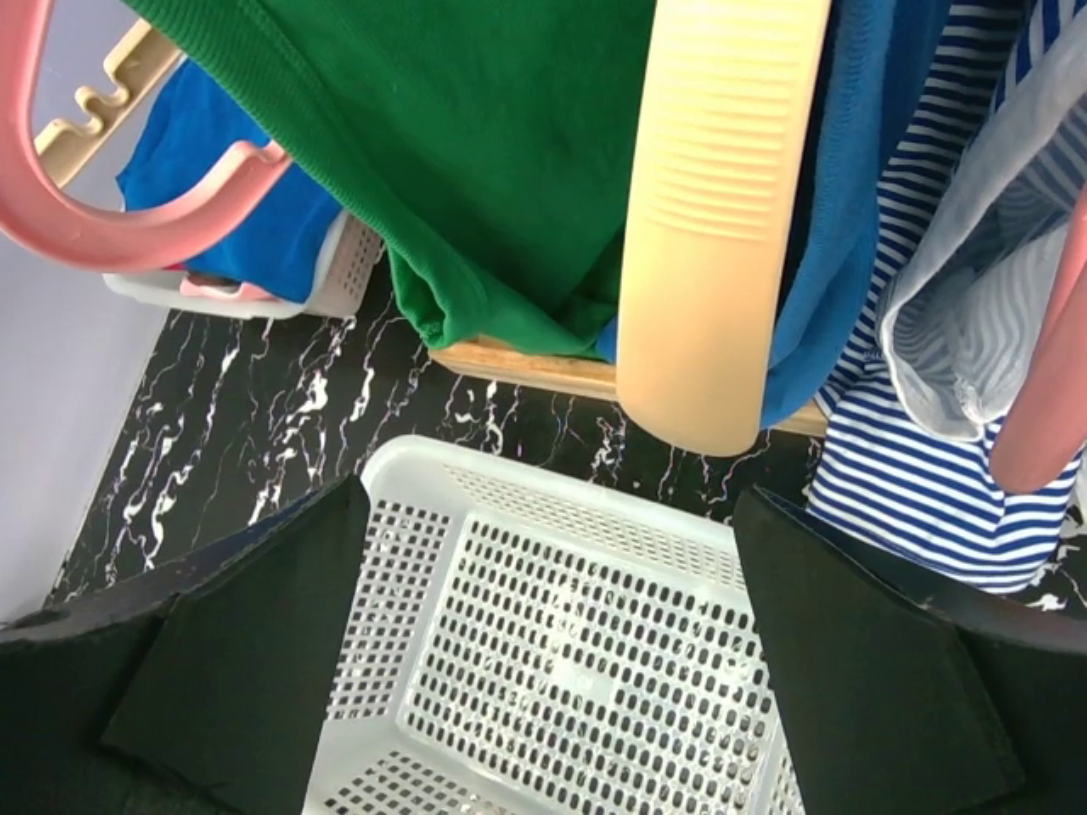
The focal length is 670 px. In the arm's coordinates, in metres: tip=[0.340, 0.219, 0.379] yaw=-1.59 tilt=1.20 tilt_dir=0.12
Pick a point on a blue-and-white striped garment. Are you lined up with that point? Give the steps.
Blue-and-white striped garment: pixel (914, 493)
Where the gripper would land if it went straight down: (717, 584)
Offset right in the image ≈ 0.125 m
Offset up in the image ≈ 0.047 m
Image right, in the arm's axes = (cos(yaw), sin(yaw)) = (cos(-1.59), sin(-1.59)) = (-0.019, -1.000)
Image up, in the arm's axes = (-sin(yaw), cos(yaw)) = (1.000, -0.019)
Move = offset right · image right + offset up · image up = 0.125 · (-0.019, -1.000) + 0.047 · (1.000, -0.019) = (0.045, -0.126) m
New position = tip + move = (0.340, 0.219) + (0.045, -0.126) = (0.385, 0.093) m
Length of the move = √(0.045² + (-0.126)²) = 0.134 m
Lined up (within 0.02 m)? 0.134 ≥ 0.02, so no
